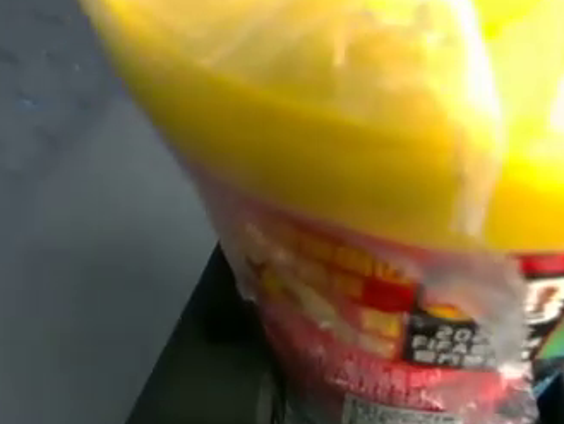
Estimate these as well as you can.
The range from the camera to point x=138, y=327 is 23 centimetres.
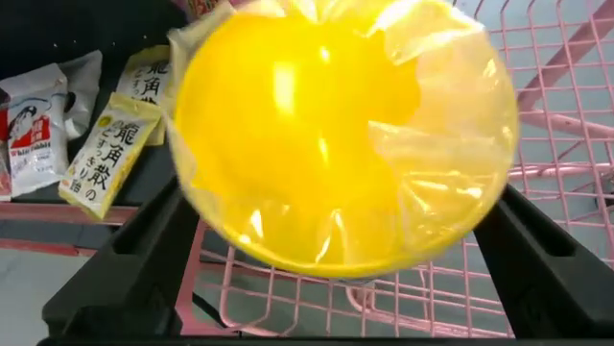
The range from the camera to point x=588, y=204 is 73 centimetres.
